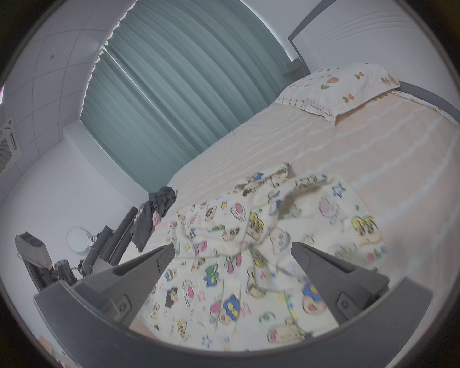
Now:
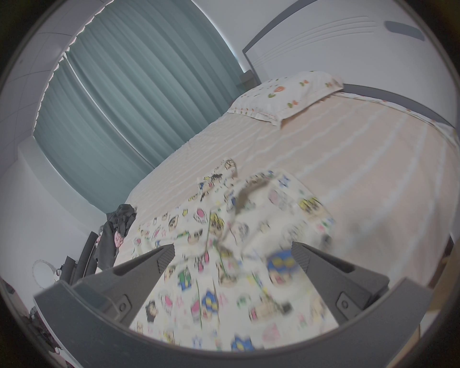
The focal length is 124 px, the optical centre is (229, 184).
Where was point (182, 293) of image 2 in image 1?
[206, 289]
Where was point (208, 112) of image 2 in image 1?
[253, 102]
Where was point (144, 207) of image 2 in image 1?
[184, 191]
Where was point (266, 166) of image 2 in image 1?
[318, 168]
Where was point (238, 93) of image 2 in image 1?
[286, 83]
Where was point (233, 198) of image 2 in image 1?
[278, 201]
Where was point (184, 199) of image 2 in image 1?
[225, 191]
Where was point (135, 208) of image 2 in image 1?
[176, 192]
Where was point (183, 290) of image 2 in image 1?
[208, 286]
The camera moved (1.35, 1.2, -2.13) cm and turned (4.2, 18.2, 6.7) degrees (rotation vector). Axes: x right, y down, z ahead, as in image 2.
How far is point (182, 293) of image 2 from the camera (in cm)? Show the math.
In image 1: (206, 289)
Lens distortion: too large to triangulate
Depth by eye ≈ 18.9 cm
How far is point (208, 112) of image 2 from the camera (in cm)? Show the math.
In image 1: (253, 102)
Lens distortion: too large to triangulate
Depth by eye ≈ 137.0 cm
